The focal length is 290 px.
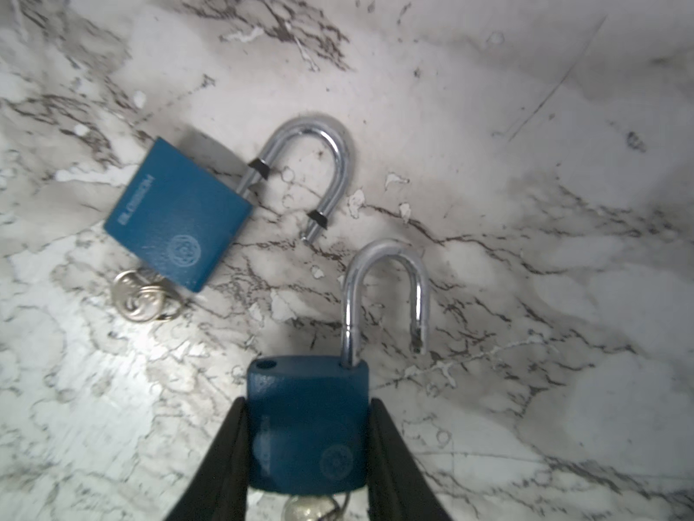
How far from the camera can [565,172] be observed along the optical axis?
11.8 cm

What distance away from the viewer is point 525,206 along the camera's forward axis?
0.385ft

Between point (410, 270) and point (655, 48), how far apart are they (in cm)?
12.1

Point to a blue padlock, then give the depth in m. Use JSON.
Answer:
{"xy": [305, 433], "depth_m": 0.084}

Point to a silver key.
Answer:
(305,509)

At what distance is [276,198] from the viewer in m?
0.105

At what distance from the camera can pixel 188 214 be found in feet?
0.288

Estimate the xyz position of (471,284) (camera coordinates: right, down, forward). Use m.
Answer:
(0.046, 0.008, 0.117)

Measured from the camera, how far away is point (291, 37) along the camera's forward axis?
0.101 metres

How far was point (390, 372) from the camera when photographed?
11.6cm

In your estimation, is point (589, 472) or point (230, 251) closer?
point (230, 251)

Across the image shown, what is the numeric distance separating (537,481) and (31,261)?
20.9 centimetres

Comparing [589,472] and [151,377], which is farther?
[589,472]

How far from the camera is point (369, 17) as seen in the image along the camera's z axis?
104 millimetres

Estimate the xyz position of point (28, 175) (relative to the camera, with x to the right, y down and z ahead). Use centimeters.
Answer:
(-11.6, -2.9, 9.2)

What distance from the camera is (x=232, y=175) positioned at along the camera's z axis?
0.334 ft

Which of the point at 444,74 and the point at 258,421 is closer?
the point at 258,421

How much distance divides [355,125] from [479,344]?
0.298 feet

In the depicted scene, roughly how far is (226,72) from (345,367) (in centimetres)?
10.3
